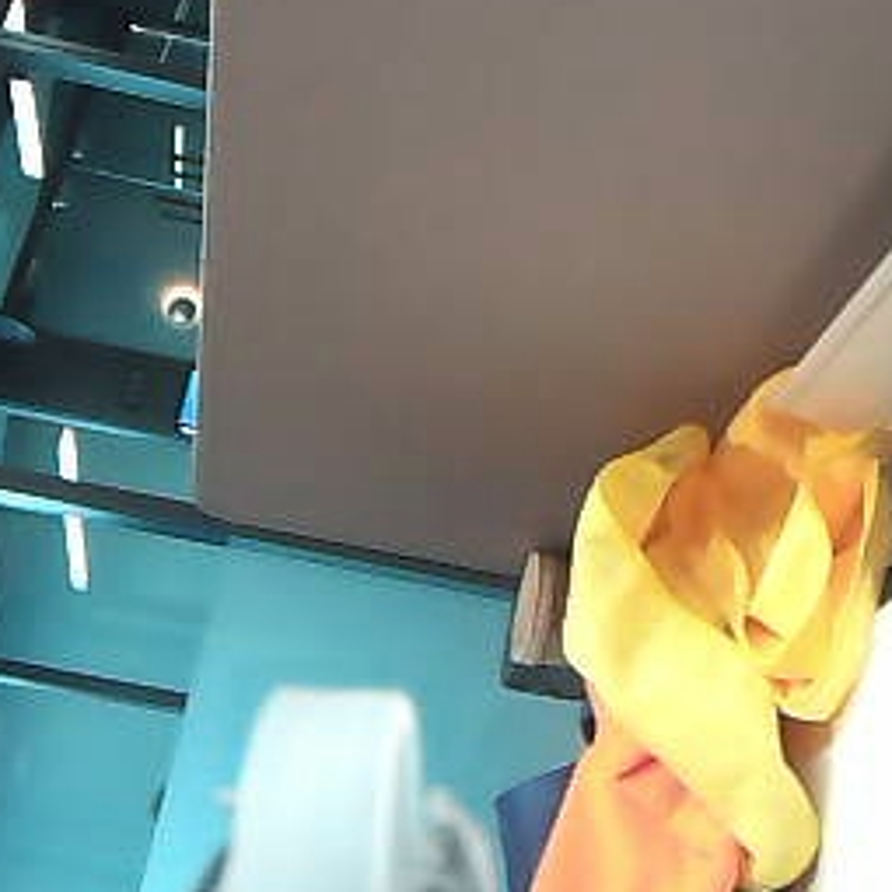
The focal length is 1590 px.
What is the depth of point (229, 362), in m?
0.882
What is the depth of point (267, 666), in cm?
298.3
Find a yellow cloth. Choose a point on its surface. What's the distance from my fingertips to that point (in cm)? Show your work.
Where the fingertips would meet: at (354, 845), depth ≈ 9.6 cm
Yellow cloth: at (729, 564), depth ≈ 78.4 cm
Ahead = object depth - fingertip depth = 78.4 - 9.6 = 68.8 cm
Right of the fingertips ≈ 12.1 cm
Down from the fingertips ≈ 13.0 cm
Distance = √(ahead² + right² + down²) = √(68.8² + 12.1² + 13.0²) = 71.1 cm
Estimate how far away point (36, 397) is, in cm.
509.2
